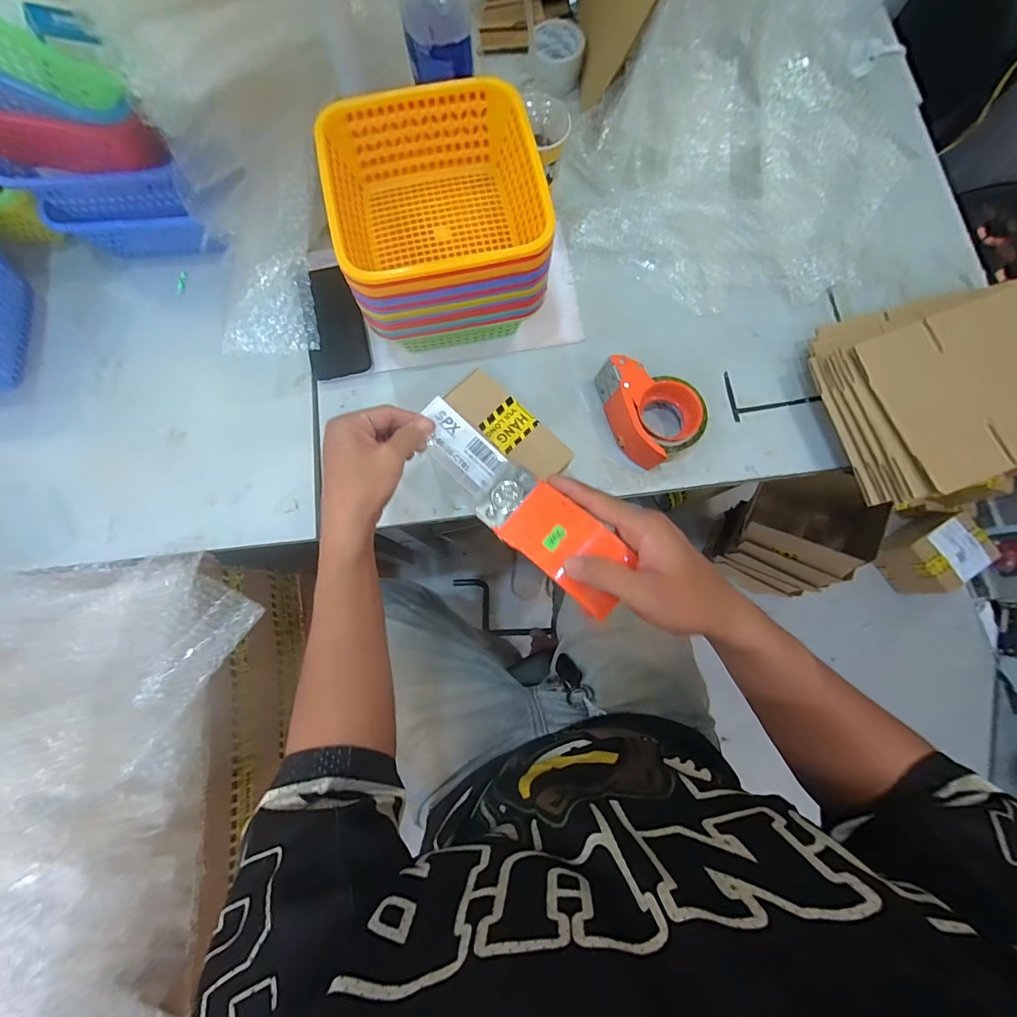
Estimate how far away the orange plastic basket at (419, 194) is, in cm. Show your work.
Opposite edges: (324, 204), (542, 164)
Actual size ≈ 25.0 cm
Size in the image = √((542 − 324)² + (204 − 164)²) = 222 px
Focal length ≈ 430 px
Distance = focal length × actual size / size in the image = 430 × 25.0 / 222 = 48.4 cm
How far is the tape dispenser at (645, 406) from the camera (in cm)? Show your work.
Opposite edges: (611, 355), (672, 455)
Actual size ≈ 15.4 cm
Size in the image = √((672 − 611)² + (455 − 355)²) = 117 px
Distance = focal length × actual size / size in the image = 430 × 15.4 / 117 = 56.6 cm
